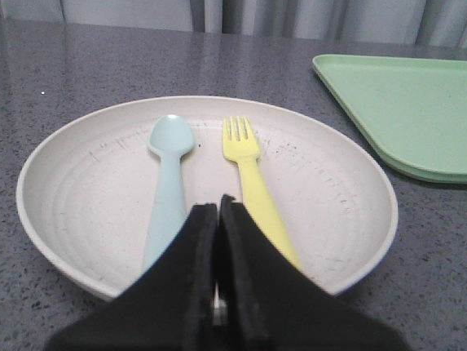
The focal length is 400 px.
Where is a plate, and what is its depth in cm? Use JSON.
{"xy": [78, 195], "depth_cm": 23.1}
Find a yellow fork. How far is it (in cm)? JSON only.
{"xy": [251, 180], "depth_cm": 24.4}
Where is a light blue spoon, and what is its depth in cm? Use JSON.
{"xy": [166, 180], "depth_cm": 23.6}
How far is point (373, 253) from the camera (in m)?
0.178
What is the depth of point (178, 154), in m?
0.267
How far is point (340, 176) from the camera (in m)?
0.258
